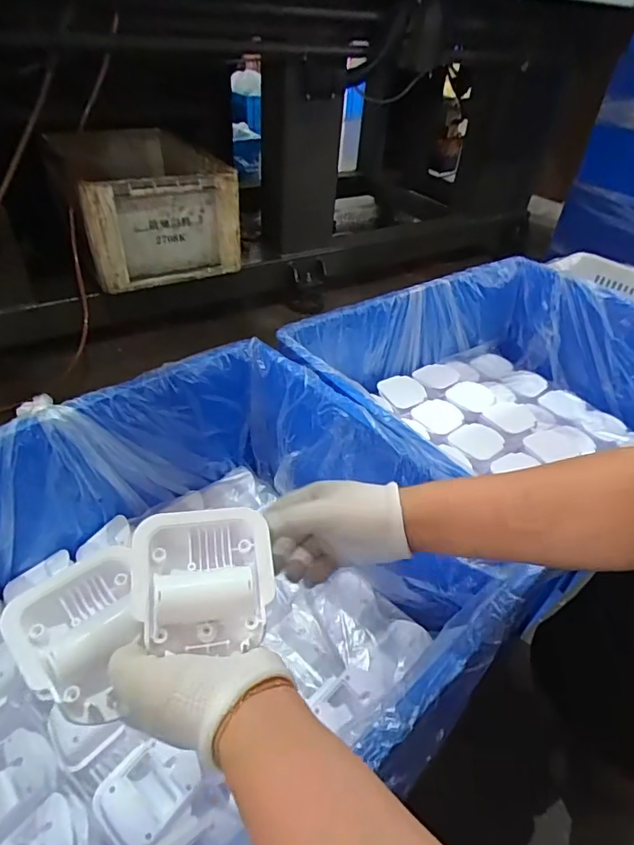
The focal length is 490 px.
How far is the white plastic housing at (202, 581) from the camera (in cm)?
32.7
